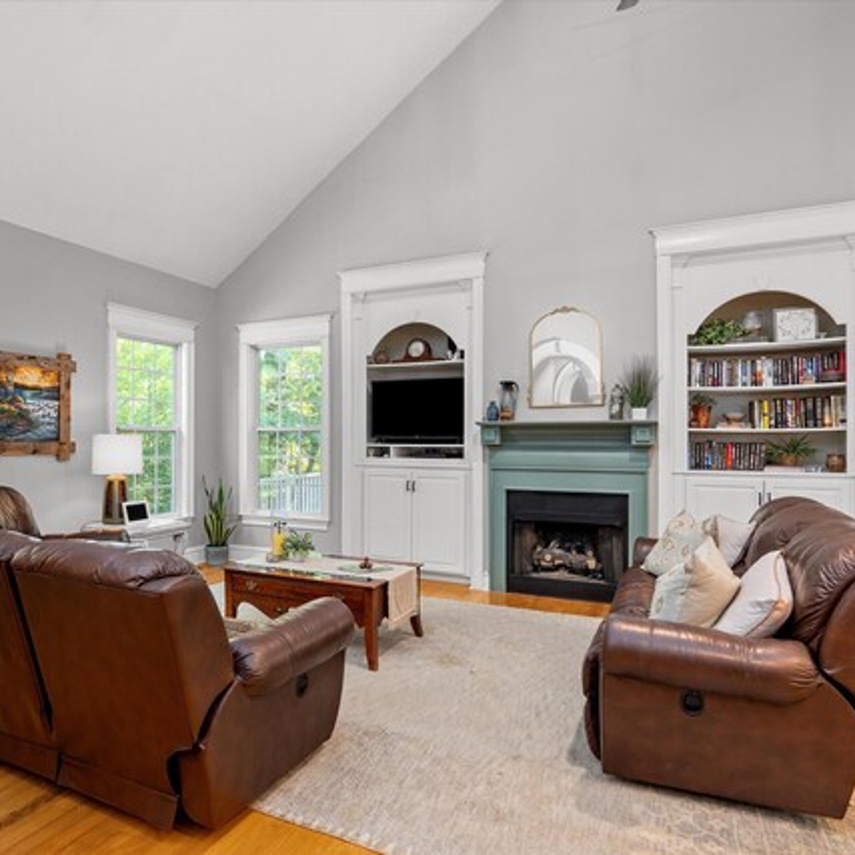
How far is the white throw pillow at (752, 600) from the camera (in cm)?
223.6
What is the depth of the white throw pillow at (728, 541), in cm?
340.6
